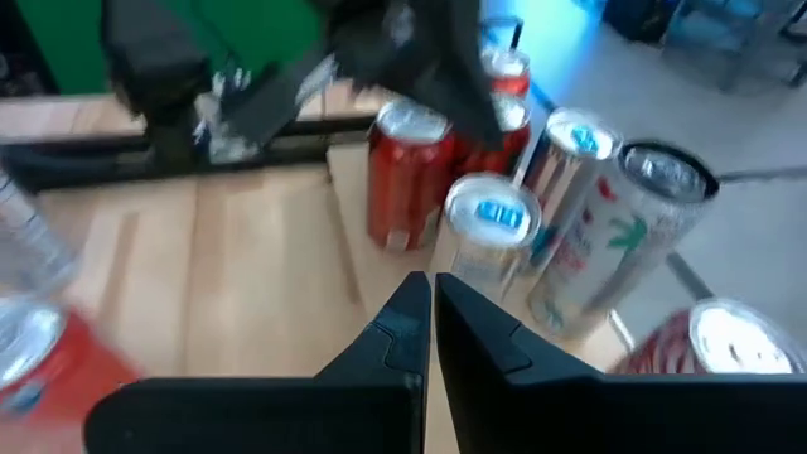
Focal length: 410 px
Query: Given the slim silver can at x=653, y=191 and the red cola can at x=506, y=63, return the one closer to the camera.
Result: The slim silver can.
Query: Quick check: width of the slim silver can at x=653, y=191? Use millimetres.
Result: 53 mm.
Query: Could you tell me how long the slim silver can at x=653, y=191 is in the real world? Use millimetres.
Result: 153 mm.
